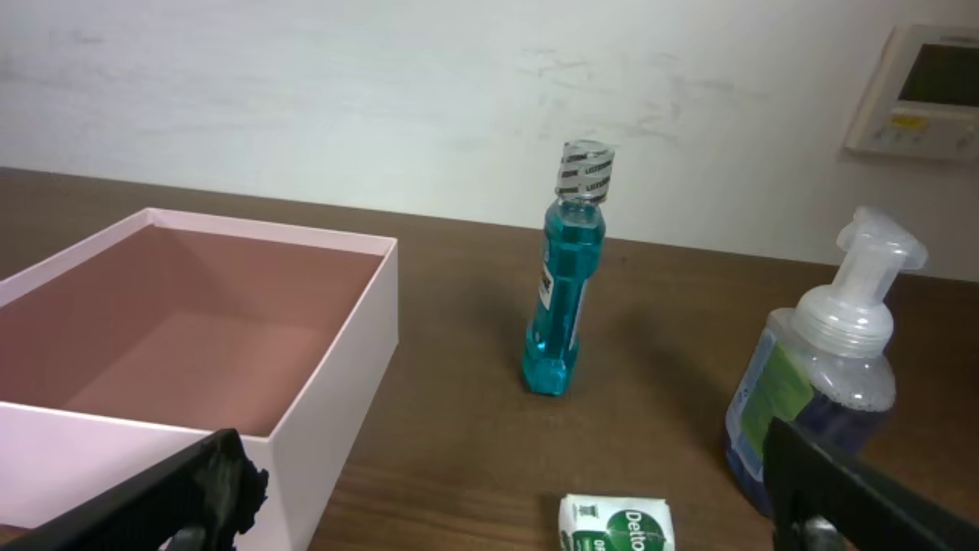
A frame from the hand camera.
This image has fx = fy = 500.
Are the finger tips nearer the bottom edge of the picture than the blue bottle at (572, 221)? Yes.
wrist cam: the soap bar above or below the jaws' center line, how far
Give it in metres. Down 0.139 m.
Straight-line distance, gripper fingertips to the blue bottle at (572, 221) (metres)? Approximately 0.221 m.
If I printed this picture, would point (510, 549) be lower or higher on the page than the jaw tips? Lower.
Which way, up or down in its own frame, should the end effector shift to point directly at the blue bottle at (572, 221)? Down.
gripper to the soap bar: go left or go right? Right.
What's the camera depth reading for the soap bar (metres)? Approximately 0.241 m.
